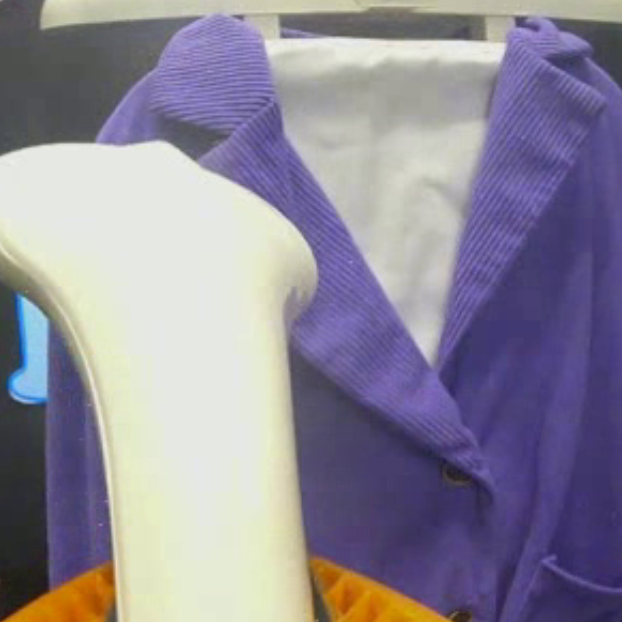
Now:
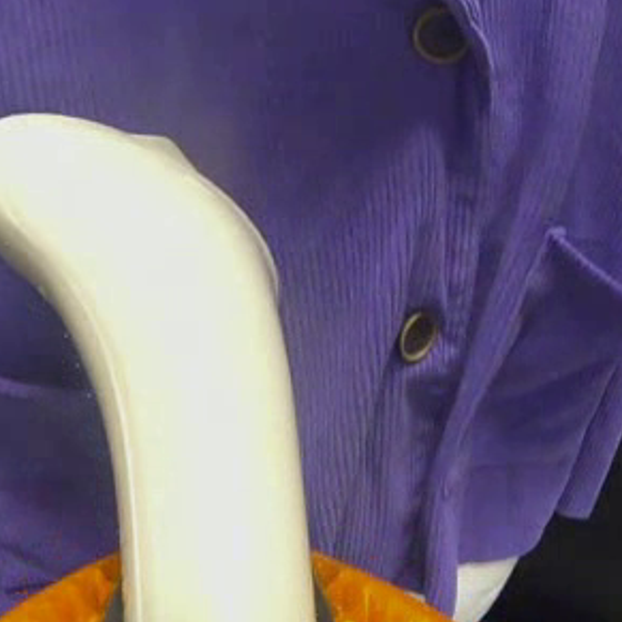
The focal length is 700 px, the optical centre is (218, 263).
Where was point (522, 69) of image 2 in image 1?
[524, 466]
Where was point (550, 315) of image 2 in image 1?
[554, 601]
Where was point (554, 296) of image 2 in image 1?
[554, 592]
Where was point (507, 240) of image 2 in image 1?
[518, 564]
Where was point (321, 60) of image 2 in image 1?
[384, 495]
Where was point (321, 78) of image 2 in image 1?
[385, 504]
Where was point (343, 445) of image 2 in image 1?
out of view
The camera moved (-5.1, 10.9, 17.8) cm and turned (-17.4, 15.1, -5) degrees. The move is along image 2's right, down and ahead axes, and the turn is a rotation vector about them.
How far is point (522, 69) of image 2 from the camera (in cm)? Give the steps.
Match in image 1: (524, 466)
Lens distortion: too large to triangulate
Depth by eye: about 23.8 cm
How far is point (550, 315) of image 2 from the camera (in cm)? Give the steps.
Match in image 1: (554, 601)
Lens distortion: too large to triangulate
Depth by eye: about 26.1 cm
